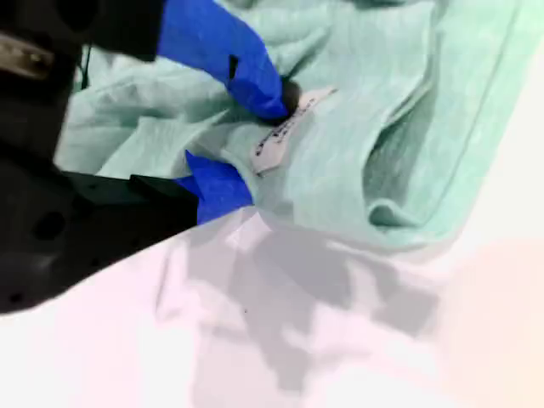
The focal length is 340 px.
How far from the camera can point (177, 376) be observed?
15.6 centimetres

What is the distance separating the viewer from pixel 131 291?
18.1cm

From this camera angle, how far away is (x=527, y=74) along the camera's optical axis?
7.9cm

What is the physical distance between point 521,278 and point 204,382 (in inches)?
4.95

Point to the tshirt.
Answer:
[399, 102]

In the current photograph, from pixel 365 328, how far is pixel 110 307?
0.153 m

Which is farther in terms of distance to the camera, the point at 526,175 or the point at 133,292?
the point at 133,292

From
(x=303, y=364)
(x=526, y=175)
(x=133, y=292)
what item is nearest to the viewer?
(x=526, y=175)

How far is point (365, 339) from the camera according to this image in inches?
4.03

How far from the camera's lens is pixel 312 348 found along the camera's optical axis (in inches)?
4.46

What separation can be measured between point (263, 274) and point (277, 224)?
0.067 feet

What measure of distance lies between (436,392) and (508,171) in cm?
6.1

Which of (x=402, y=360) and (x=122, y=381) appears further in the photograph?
(x=122, y=381)

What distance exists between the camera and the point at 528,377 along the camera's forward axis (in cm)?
7.8

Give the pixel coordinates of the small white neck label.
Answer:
(285, 131)

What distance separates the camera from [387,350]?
3.86 inches

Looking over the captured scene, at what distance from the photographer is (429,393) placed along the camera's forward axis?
0.297 feet

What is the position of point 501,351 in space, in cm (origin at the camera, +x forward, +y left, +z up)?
(8.1, -5.6, -3.5)

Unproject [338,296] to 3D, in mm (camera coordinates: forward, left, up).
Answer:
(108, -21, -28)
